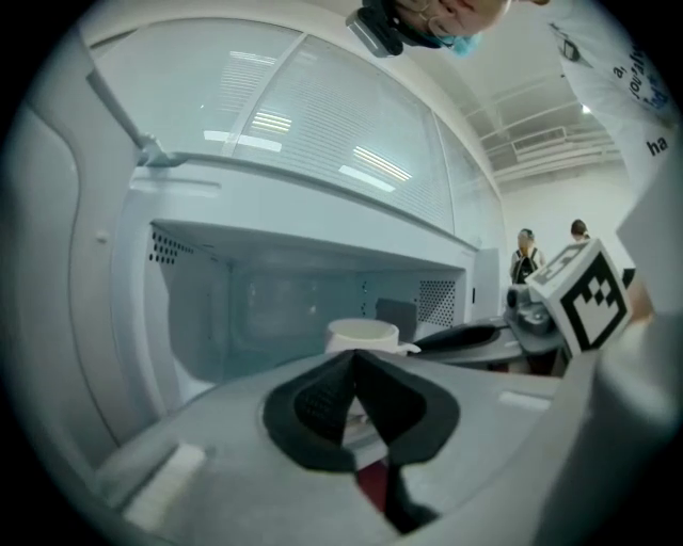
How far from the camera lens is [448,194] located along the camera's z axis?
0.944 m

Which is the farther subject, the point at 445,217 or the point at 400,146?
the point at 445,217

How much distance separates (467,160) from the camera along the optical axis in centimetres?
136.7

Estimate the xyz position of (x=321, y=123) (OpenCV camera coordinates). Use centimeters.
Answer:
(-8.3, -55.6, 46.9)

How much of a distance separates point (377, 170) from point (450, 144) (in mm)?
1312

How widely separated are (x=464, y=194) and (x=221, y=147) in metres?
1.635

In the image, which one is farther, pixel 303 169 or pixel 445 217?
pixel 445 217

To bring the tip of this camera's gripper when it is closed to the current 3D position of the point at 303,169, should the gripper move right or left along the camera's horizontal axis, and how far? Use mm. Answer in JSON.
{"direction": "left", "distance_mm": 131}

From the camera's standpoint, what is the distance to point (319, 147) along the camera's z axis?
462 mm

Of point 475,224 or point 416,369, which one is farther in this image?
point 475,224

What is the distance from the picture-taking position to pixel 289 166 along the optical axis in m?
0.410

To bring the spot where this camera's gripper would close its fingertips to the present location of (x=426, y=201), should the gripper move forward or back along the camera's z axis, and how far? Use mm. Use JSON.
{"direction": "forward", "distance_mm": 663}

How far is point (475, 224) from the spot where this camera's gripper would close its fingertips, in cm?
170.7

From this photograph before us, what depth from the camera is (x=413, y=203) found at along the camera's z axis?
70.6 cm

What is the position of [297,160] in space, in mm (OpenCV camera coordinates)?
(-143, -340, 422)

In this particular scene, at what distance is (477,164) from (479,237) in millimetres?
1256

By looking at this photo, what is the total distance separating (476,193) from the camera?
1.349m

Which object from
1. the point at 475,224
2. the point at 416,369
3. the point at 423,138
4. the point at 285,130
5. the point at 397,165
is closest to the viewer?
the point at 416,369

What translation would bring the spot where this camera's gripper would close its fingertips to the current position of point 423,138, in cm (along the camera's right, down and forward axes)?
(53.5, -97.8, 74.1)

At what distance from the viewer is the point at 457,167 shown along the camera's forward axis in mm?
1114

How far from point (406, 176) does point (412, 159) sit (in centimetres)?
17.5

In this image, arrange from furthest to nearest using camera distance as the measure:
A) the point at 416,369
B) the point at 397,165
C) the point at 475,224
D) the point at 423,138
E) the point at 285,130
the point at 475,224 > the point at 423,138 > the point at 397,165 > the point at 285,130 > the point at 416,369

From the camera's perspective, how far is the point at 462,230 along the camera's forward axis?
1.025 m

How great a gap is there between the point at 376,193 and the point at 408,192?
0.737 ft

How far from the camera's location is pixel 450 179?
3.265 feet

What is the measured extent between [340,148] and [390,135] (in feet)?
1.260

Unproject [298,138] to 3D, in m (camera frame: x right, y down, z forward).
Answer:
(-0.149, -0.437, 0.424)
